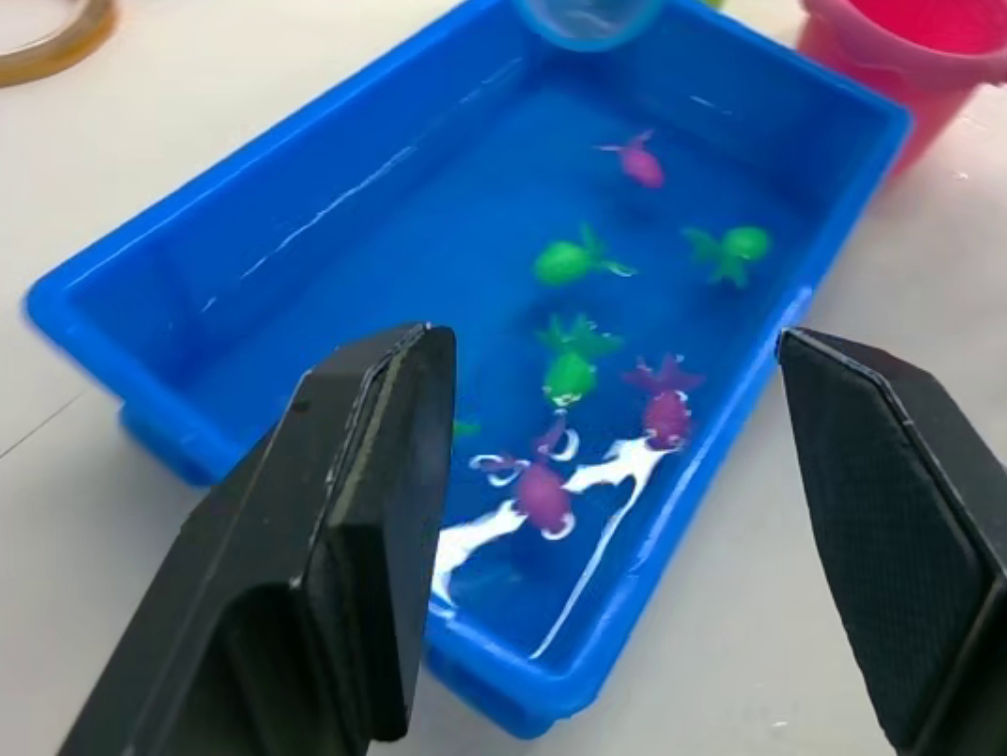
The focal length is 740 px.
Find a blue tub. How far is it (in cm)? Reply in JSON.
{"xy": [406, 200], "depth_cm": 31.3}
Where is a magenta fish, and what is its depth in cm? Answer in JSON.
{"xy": [666, 416], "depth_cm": 26.9}
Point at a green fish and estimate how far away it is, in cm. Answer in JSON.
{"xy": [744, 243], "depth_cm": 33.7}
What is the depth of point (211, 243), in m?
0.237
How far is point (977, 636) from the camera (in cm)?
5.7
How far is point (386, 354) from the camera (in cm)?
7.7
